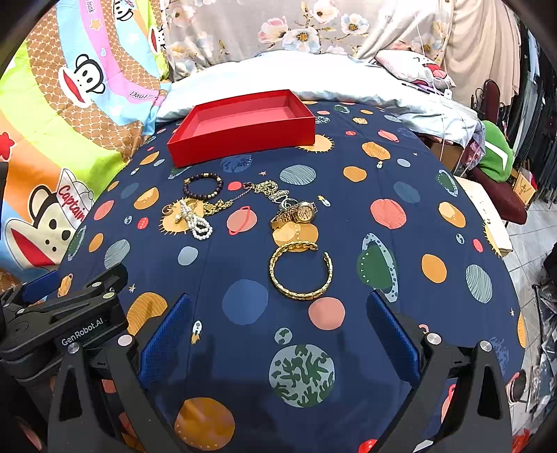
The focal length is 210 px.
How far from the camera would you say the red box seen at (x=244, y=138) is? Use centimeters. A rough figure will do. Depth: 31 centimeters.
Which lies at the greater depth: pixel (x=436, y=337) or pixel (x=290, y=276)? Pixel (x=290, y=276) is farther.
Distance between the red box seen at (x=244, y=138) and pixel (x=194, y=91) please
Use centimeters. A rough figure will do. Around 51 centimeters, point to point.
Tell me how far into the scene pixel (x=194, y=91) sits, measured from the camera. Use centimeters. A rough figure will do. Its depth is about 59 centimeters.
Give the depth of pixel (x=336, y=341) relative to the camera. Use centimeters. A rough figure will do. Approximately 15 centimeters.
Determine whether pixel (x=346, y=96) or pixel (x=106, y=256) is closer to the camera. Pixel (x=106, y=256), by the look of it.
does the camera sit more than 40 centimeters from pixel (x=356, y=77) Yep
